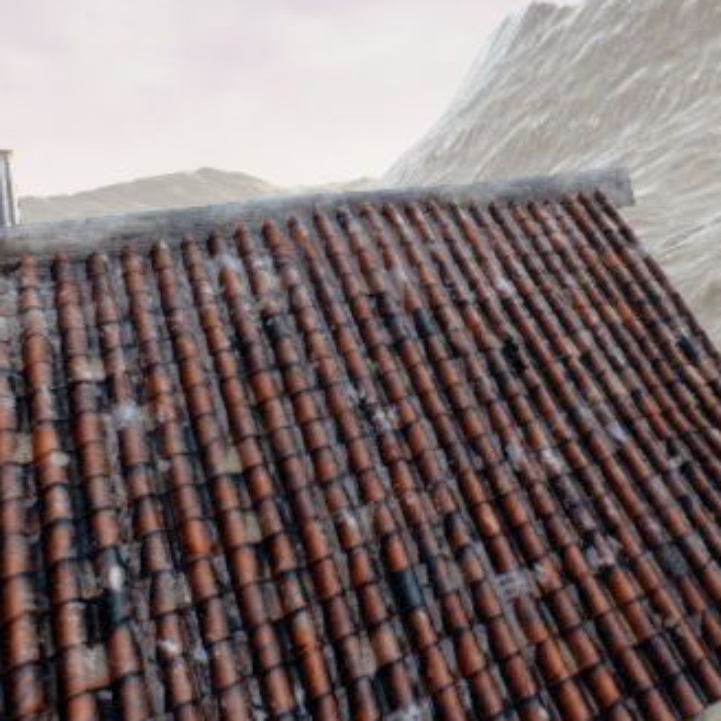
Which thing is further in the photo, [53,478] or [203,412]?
[203,412]

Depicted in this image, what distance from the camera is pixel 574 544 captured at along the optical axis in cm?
435

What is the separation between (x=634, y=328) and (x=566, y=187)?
5.25 ft

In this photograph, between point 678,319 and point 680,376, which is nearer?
point 680,376

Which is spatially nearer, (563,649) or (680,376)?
(563,649)

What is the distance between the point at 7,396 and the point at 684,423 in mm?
4394

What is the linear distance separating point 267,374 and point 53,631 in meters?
1.68

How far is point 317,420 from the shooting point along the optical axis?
443 cm

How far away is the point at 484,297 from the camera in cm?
529

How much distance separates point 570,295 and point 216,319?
110 inches

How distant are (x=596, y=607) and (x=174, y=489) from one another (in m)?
2.44

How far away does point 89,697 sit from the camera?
3.44 metres

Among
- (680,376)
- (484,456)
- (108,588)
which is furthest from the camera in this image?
(680,376)

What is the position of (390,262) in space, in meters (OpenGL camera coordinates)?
(0.24, 0.76, -5.25)

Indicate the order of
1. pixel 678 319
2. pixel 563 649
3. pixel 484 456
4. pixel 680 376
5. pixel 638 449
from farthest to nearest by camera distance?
pixel 678 319 → pixel 680 376 → pixel 638 449 → pixel 484 456 → pixel 563 649

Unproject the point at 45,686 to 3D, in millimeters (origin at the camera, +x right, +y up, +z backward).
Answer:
(-1356, -1387, -3469)

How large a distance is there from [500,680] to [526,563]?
0.65 m

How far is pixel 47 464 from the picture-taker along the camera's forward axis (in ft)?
12.9

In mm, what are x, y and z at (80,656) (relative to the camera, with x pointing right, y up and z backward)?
(-1233, -1286, -3520)

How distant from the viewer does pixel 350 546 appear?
4.06 metres

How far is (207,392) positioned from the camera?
4.39 metres

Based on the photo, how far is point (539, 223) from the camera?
6016 mm

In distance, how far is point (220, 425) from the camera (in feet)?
14.2
